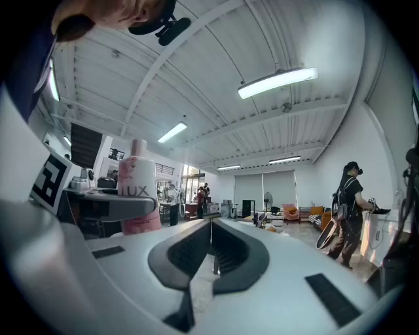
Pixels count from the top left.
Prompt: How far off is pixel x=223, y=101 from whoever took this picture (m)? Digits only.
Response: 1.7

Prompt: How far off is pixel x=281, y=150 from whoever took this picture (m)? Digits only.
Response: 3.1

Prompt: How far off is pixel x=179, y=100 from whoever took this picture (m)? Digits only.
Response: 1.7

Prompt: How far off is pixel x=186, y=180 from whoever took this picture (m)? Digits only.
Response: 6.0

